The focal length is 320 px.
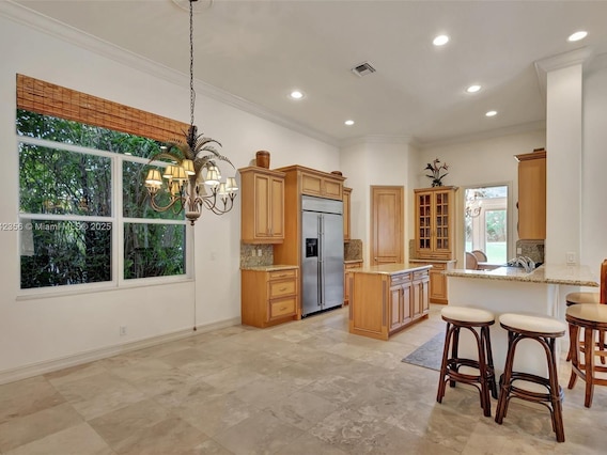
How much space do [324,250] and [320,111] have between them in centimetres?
238

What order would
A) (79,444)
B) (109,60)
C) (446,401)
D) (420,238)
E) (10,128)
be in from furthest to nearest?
(420,238) > (109,60) > (10,128) > (446,401) > (79,444)

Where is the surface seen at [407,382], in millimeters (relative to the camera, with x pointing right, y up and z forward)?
(963, -1428, 2941)

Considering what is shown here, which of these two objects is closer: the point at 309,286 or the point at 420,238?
the point at 309,286

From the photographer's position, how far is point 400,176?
6.76 metres

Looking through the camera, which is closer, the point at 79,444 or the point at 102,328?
the point at 79,444

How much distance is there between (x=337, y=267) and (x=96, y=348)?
12.3 ft

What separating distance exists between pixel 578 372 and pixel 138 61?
5405 mm

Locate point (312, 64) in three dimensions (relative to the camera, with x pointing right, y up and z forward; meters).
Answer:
(0.12, 1.99, 3.96)

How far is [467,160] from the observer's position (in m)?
6.61

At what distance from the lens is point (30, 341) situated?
126 inches

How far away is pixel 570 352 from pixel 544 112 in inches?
165

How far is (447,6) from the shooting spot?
2.90 metres

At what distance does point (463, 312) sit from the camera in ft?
8.28

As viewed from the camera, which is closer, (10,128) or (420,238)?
(10,128)

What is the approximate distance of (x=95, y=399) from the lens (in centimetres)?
274

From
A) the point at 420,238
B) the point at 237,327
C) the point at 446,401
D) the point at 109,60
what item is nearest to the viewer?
the point at 446,401

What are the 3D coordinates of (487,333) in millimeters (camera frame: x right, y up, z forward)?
(1476, -848, 2529)

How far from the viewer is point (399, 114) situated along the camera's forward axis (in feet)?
18.3

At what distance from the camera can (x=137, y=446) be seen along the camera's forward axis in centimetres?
212

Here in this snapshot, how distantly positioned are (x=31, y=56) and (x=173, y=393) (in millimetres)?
3477

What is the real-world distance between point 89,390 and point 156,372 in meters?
0.55

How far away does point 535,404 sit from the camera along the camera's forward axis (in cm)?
248
